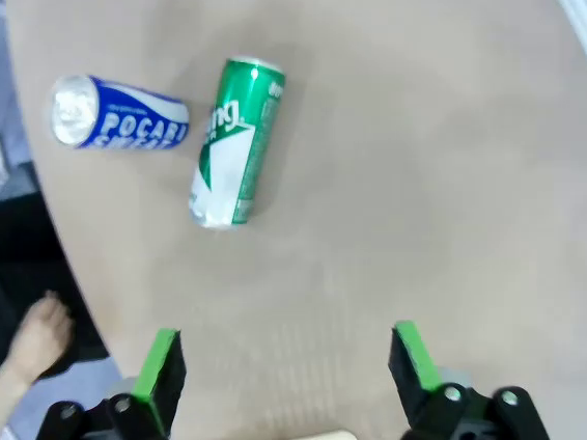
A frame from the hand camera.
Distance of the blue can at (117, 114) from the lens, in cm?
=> Looks like 23.2 centimetres.
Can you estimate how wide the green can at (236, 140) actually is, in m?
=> Something like 0.047 metres.
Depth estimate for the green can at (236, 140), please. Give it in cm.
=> Around 27.7 centimetres.
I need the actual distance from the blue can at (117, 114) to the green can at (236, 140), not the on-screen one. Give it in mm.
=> Close to 91 millimetres.
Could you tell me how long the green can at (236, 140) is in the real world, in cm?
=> 13.5 centimetres.
